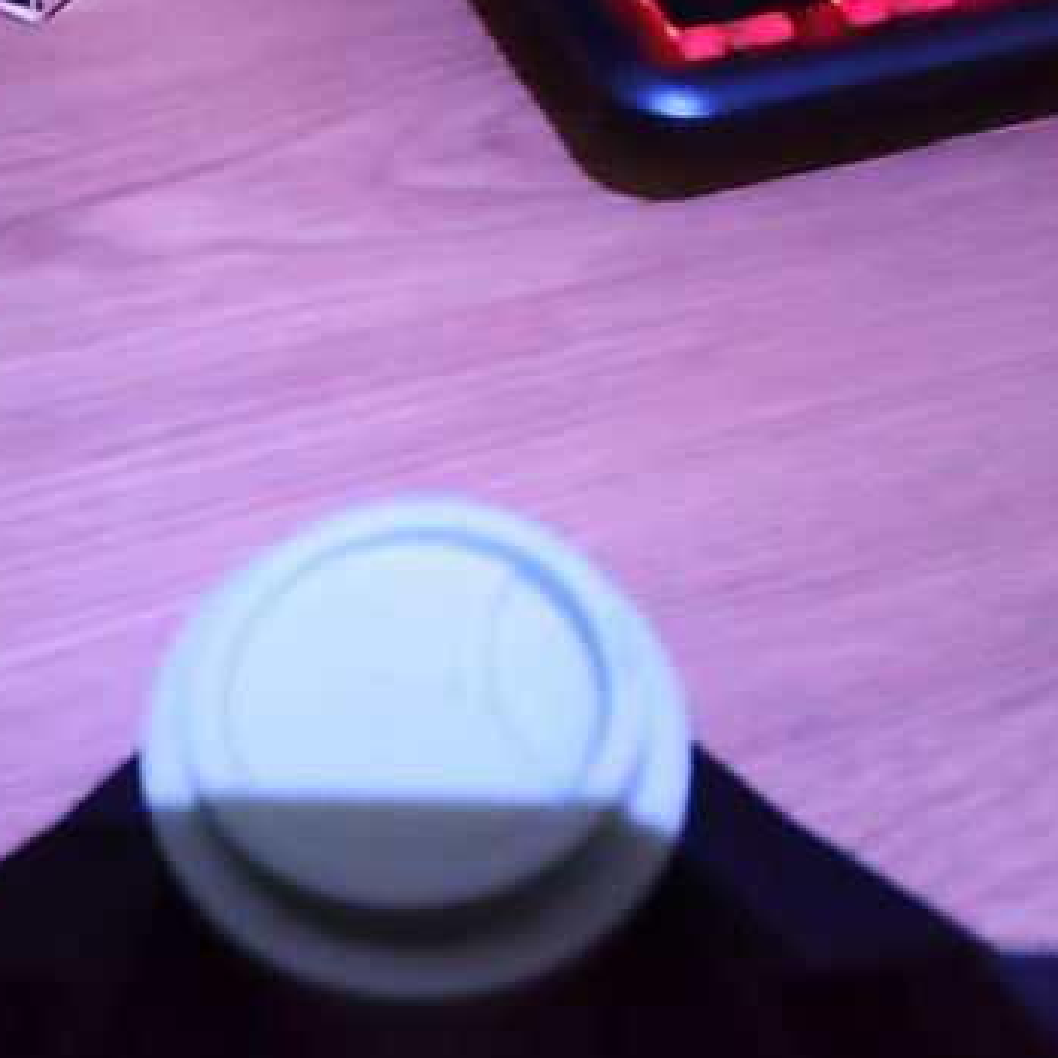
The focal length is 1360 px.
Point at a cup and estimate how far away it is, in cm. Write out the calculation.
Location: (416, 756)
Opposite edges: (221, 935), (634, 613)
Apparent size = √((634 − 221)² + (935 − 613)²) = 524 px
True size ≈ 3.2 cm
Depth = focal length × true size ÷ apparent size = 1360 × 3.2 ÷ 524 = 8.3 cm
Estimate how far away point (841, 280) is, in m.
0.18
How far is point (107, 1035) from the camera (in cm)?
7.6
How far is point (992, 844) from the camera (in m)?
0.12
